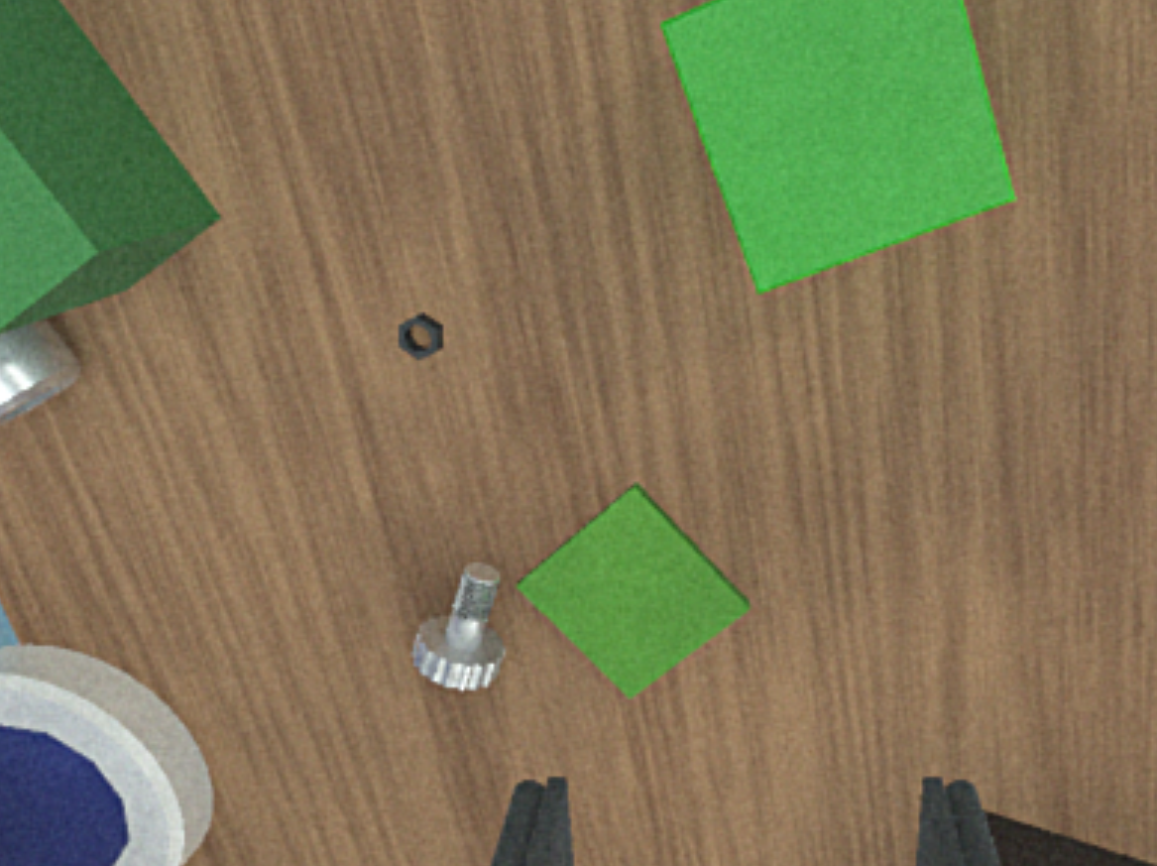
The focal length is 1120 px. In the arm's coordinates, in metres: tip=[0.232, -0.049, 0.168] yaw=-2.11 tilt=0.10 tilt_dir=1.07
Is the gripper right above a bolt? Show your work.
Bolt: at (462, 635)
Spot straight below the gripper: (811, 396)
Offset right in the picture ≈ -0.091 m
Offset up in the picture ≈ -0.064 m
Picture right, in the arm's axes = (cos(yaw), sin(yaw)) = (cos(-2.11), sin(-2.11)) = (-0.513, -0.858)
Picture up, in the arm's axes = (-sin(yaw), cos(yaw)) = (0.858, -0.513)
Move = offset right × picture right + offset up × picture up = -0.091 × (-0.513, -0.858) + (-0.064) × (0.858, -0.513) = (-0.008, 0.111) m
Target = tip + move = (0.232, -0.049) + (-0.008, 0.111) = (0.224, 0.062) m
Distance to move = √((-0.008)² + 0.111²) = 0.111 m
Lined up (within 0.02 m)? 0.111 ≥ 0.02, so no
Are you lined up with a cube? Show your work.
Cube: at (843, 102)
Spot straight below the gripper: (811, 396)
Offset right in the picture ≈ 0.006 m
Offset up in the picture ≈ 0.069 m
Picture right, in the arm's axes = (cos(yaw), sin(yaw)) = (cos(-2.11), sin(-2.11)) = (-0.513, -0.858)
Picture up, in the arm's axes = (-sin(yaw), cos(yaw)) = (0.858, -0.513)
Move = offset right × picture right + offset up × picture up = 0.006 × (-0.513, -0.858) + 0.069 × (0.858, -0.513) = (0.056, -0.041) m
Target = tip + move = (0.232, -0.049) + (0.056, -0.041) = (0.288, -0.090) m
Distance to move = √(0.056² + (-0.041)²) = 0.069 m
Lined up (within 0.02 m)? 0.069 ≥ 0.02, so no
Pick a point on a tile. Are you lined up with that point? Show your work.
Tile: at (635, 593)
Spot straight below the gripper: (811, 396)
Offset right in the picture ≈ -0.046 m
Offset up in the picture ≈ -0.056 m
Picture right, in the arm's axes = (cos(yaw), sin(yaw)) = (cos(-2.11), sin(-2.11)) = (-0.513, -0.858)
Picture up, in the arm's axes = (-sin(yaw), cos(yaw)) = (0.858, -0.513)
Move = offset right × picture right + offset up × picture up = -0.046 × (-0.513, -0.858) + (-0.056) × (0.858, -0.513) = (-0.024, 0.068) m
Target = tip + move = (0.232, -0.049) + (-0.024, 0.068) = (0.208, 0.019) m
Distance to move = √((-0.024)² + 0.068²) = 0.072 m
Lined up (within 0.02 m)? 0.072 ≥ 0.02, so no
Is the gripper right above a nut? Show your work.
Nut: at (411, 343)
Spot straight below the gripper: (811, 396)
Offset right in the picture ≈ -0.100 m
Offset up in the picture ≈ 0.011 m
Picture right, in the arm's axes = (cos(yaw), sin(yaw)) = (cos(-2.11), sin(-2.11)) = (-0.513, -0.858)
Picture up, in the arm's axes = (-sin(yaw), cos(yaw)) = (0.858, -0.513)
Move = offset right × picture right + offset up × picture up = -0.100 × (-0.513, -0.858) + 0.011 × (0.858, -0.513) = (0.061, 0.080) m
Target = tip + move = (0.232, -0.049) + (0.061, 0.080) = (0.293, 0.031) m
Distance to move = √(0.061² + 0.080²) = 0.101 m
Lined up (within 0.02 m)? 0.101 ≥ 0.02, so no
